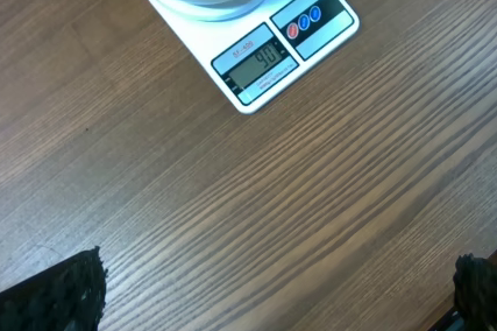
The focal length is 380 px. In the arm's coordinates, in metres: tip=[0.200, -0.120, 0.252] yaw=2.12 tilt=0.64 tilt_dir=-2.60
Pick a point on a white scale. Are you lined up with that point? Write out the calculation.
White scale: pixel (325, 36)
Spot straight below the gripper: (285, 226)
Offset right in the picture ≈ 0.037 m
Offset up in the picture ≈ 0.184 m
Picture right, in the arm's axes = (cos(yaw), sin(yaw)) = (cos(2.12), sin(2.12)) = (-0.522, 0.853)
Picture up, in the arm's axes = (-sin(yaw), cos(yaw)) = (-0.853, -0.522)
Move = offset right × picture right + offset up × picture up = 0.037 × (-0.522, 0.853) + 0.184 × (-0.853, -0.522) = (-0.176, -0.064) m
Target = tip + move = (0.200, -0.120) + (-0.176, -0.064) = (0.024, -0.184) m
Distance to move = √((-0.176)² + (-0.064)²) = 0.187 m
Lined up (within 0.02 m)? 0.187 ≥ 0.02, so no
